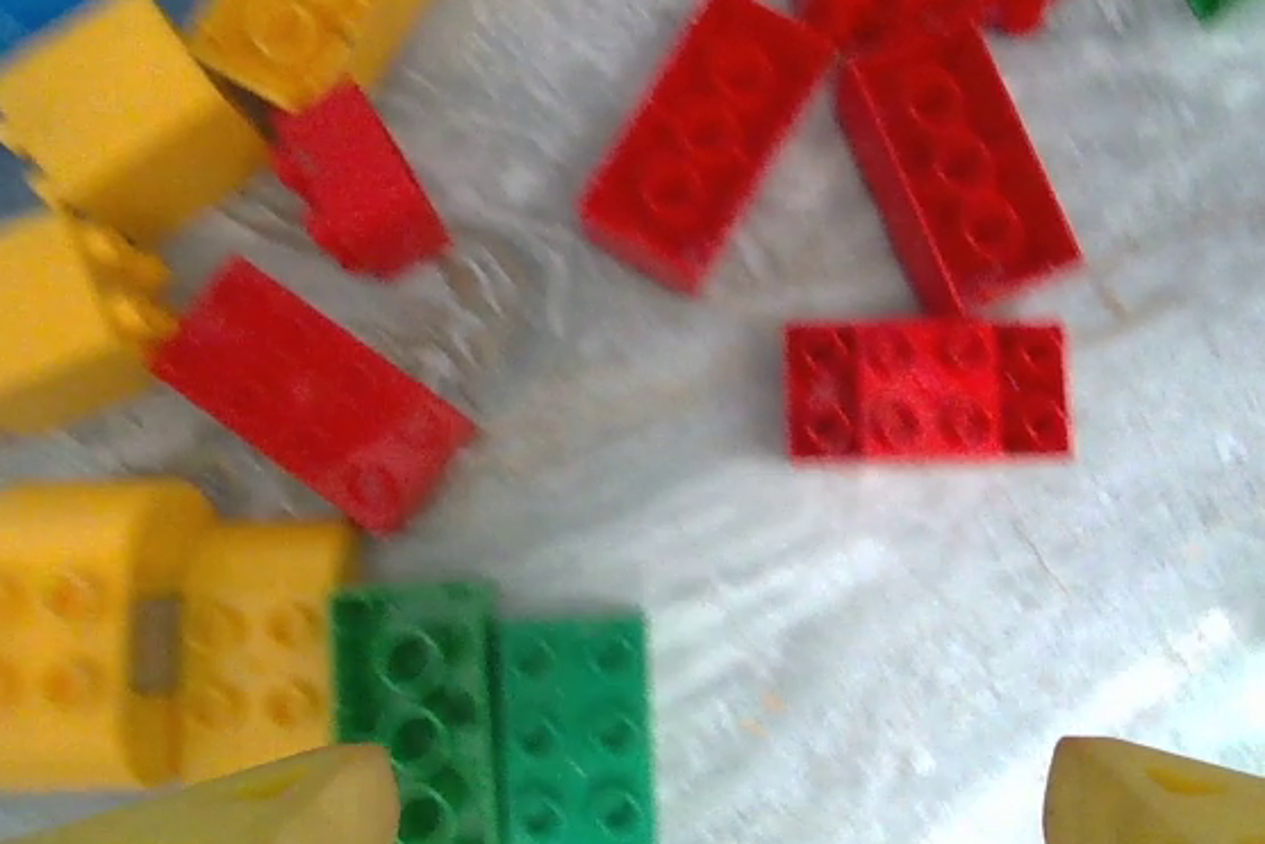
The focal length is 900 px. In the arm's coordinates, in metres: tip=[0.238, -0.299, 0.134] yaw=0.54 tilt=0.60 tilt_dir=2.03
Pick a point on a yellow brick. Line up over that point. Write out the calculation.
Yellow brick: at (133, 137)
Going straight down, the gripper lands at: (689, 685)
Gap right in the picture ≈ -0.116 m
Gap up in the picture ≈ 0.114 m
Picture right, in the arm's axes = (cos(yaw), sin(yaw)) = (cos(0.54), sin(0.54)) = (0.858, 0.514)
Picture up, in the arm's axes = (-sin(yaw), cos(yaw)) = (-0.514, 0.858)
Move = gap right * picture right + gap up * picture up = -0.116 * (0.858, 0.514) + 0.114 * (-0.514, 0.858) = (-0.158, 0.038) m
Target = tip + move = (0.238, -0.299) + (-0.158, 0.038) = (0.080, -0.261) m
Length of the move = sqrt((-0.158)^2 + 0.038^2) = 0.163 m
Lined up already (within 0.02 m)? 0.163 >= 0.02, so no
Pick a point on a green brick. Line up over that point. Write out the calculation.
Green brick: at (410, 647)
Going straight down, the gripper lands at: (689, 685)
Gap right in the picture ≈ -0.059 m
Gap up in the picture ≈ 0.010 m
Picture right, in the arm's axes = (cos(yaw), sin(yaw)) = (cos(0.54), sin(0.54)) = (0.858, 0.514)
Picture up, in the arm's axes = (-sin(yaw), cos(yaw)) = (-0.514, 0.858)
Move = gap right * picture right + gap up * picture up = -0.059 * (0.858, 0.514) + 0.010 * (-0.514, 0.858) = (-0.056, -0.022) m
Target = tip + move = (0.238, -0.299) + (-0.056, -0.022) = (0.182, -0.321) m
Length of the move = sqrt((-0.056)^2 + (-0.022)^2) = 0.060 m
Lined up already (within 0.02 m)? 0.060 >= 0.02, so no
